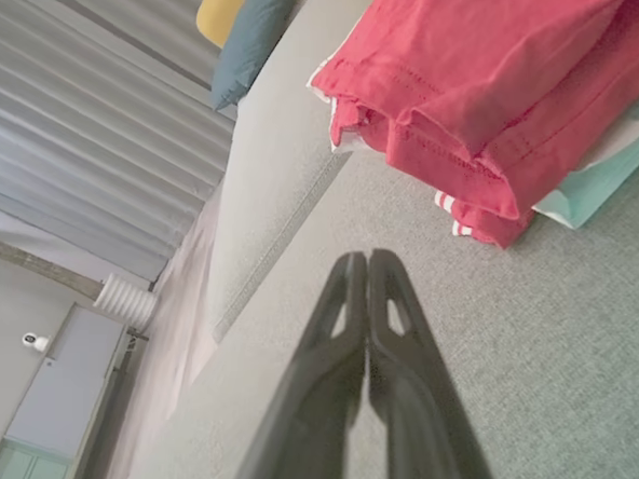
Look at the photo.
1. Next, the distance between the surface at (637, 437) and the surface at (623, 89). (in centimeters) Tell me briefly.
~10.6 cm
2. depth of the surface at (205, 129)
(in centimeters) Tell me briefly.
About 400.1 cm from the camera.
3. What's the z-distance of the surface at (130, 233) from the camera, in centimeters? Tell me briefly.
About 432.7 cm.
